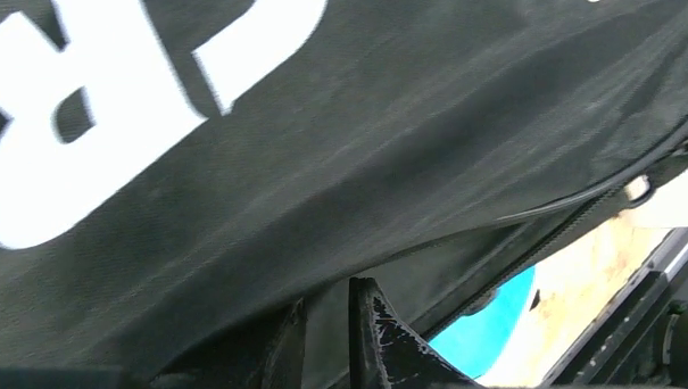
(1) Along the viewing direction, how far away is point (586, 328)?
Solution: about 31.5 cm
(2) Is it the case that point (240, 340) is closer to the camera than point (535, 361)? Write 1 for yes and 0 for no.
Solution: 1
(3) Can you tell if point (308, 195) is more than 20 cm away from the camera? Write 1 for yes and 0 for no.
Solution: 0
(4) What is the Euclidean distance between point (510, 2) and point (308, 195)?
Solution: about 8.0 cm
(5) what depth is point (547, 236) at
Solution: about 14.7 cm
